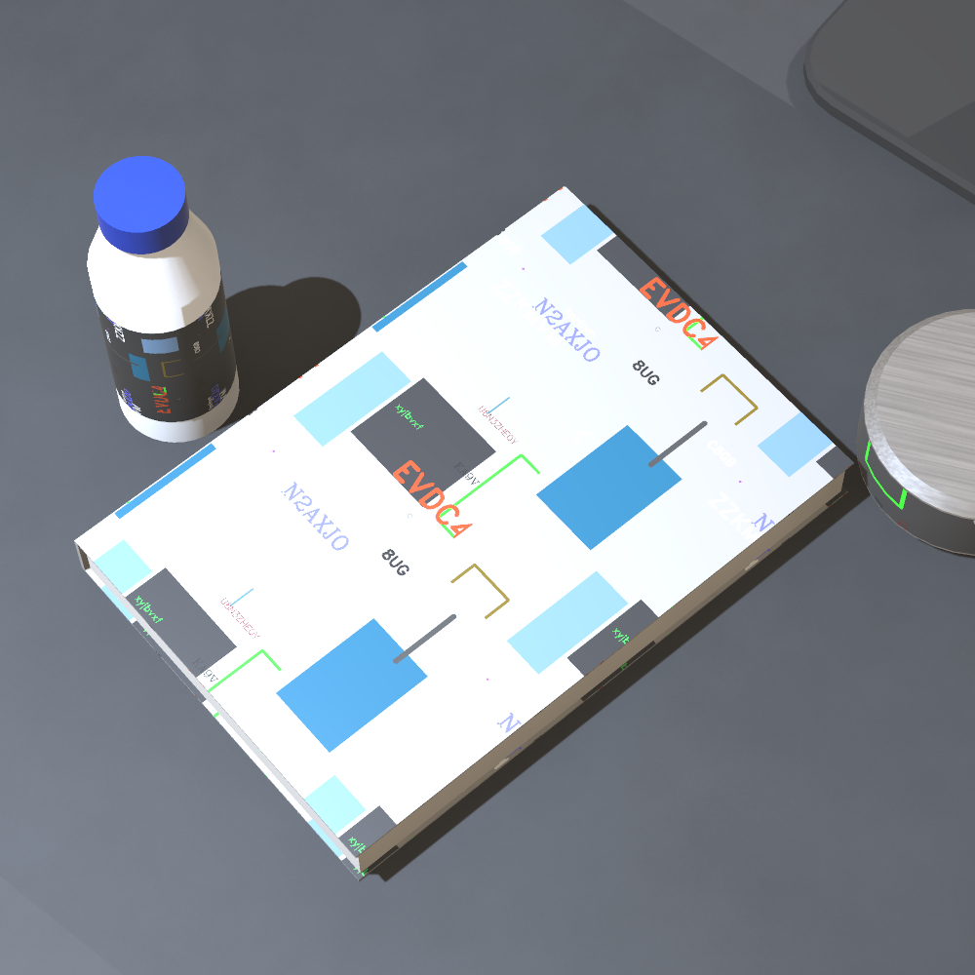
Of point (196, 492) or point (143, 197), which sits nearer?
point (143, 197)

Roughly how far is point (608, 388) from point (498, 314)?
0.164ft

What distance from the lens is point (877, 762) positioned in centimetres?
100.3

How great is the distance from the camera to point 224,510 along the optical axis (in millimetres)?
1026

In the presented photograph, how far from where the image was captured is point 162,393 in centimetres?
103.3

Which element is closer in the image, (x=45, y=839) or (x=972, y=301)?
(x=45, y=839)

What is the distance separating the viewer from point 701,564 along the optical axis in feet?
3.33

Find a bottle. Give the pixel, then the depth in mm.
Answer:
(161, 303), 984 mm

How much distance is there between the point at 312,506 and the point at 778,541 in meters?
0.17

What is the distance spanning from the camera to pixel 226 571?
101.4cm

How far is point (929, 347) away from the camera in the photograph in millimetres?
1039

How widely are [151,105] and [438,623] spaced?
25.8 centimetres

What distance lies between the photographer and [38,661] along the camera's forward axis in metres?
1.02

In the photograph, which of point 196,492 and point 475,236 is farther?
point 475,236

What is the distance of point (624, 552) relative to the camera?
1.02 meters

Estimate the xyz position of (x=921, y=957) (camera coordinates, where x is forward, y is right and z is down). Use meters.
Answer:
(0.970, 0.143, 0.154)

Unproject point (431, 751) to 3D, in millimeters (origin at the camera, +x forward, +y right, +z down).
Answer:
(982, -19, 88)

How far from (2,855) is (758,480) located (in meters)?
0.29
